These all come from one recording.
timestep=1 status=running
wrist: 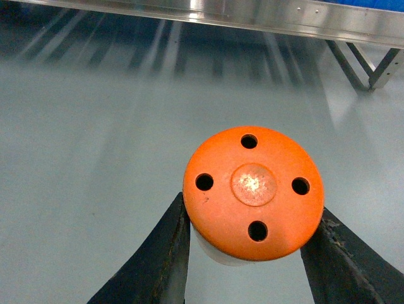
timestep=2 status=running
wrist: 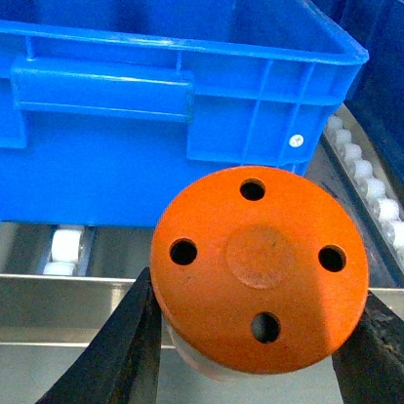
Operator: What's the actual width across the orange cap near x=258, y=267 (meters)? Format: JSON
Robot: {"result_m": 0.041}
